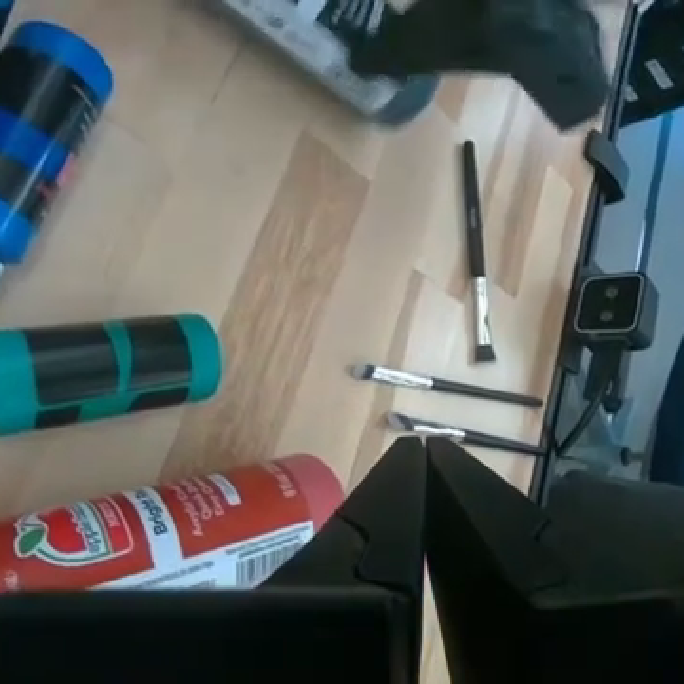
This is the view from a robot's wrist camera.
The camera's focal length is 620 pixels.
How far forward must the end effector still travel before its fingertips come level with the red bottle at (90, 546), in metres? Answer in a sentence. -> Along the gripper's pointing direction, the red bottle at (90, 546) lies ahead of the fingertips by 0.054 metres.
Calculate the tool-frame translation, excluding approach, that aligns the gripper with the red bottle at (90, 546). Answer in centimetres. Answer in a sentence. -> Aligning the claw with the red bottle at (90, 546) in gripper coordinates takes 9.6 centimetres left and 6.2 centimetres down.
